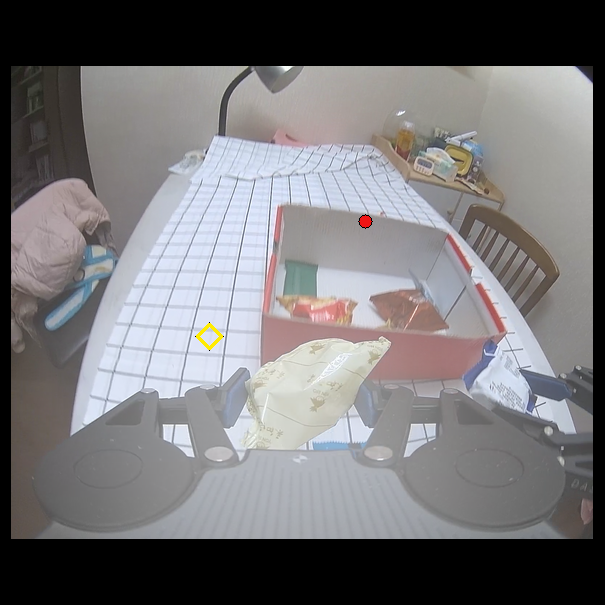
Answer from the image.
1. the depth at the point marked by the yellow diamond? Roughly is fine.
Around 34 centimeters.
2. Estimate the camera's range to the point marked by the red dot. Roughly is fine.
Around 39 centimeters.
